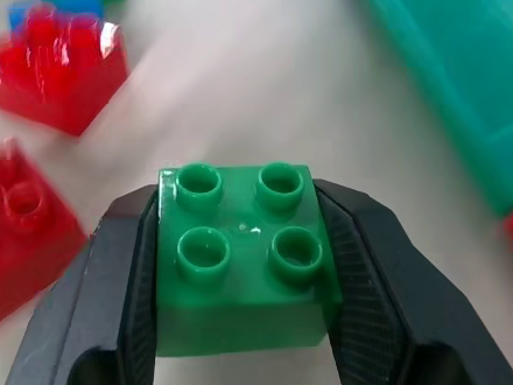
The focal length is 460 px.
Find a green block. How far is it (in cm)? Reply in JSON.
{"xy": [247, 275], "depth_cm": 7.8}
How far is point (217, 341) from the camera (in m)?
0.08
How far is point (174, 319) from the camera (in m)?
0.08
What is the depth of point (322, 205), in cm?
8.8
